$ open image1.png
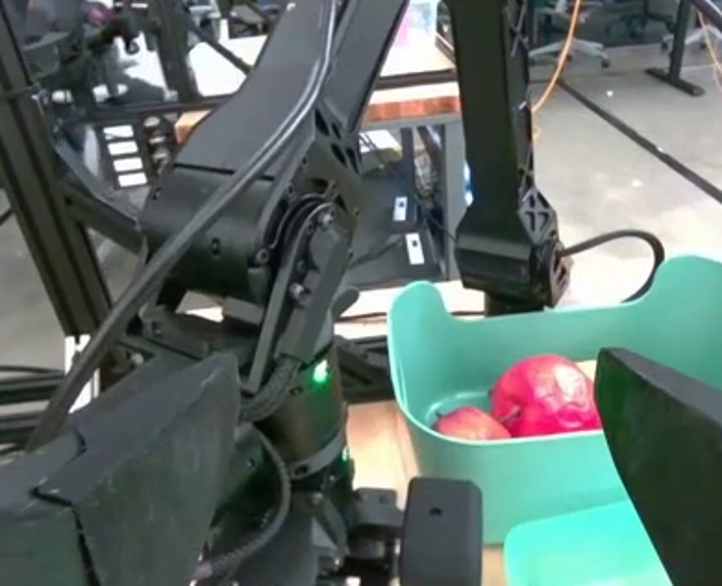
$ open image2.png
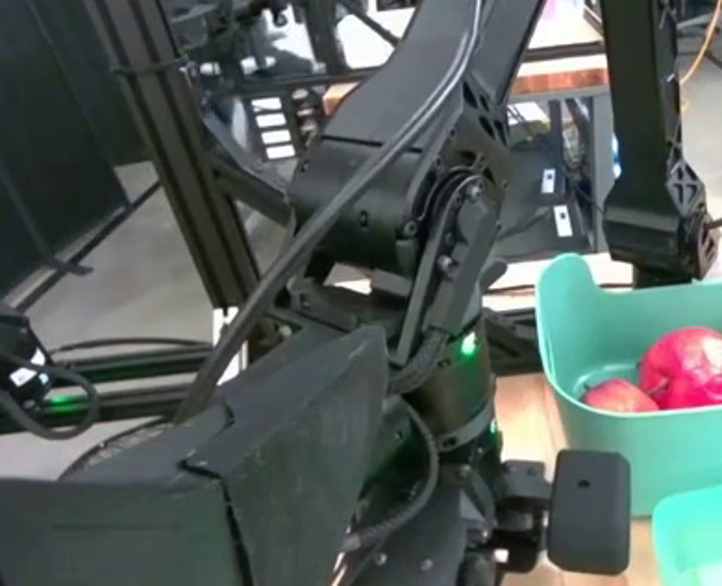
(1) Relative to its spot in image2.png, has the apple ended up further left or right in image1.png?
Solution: left
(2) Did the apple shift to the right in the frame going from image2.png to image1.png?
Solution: no
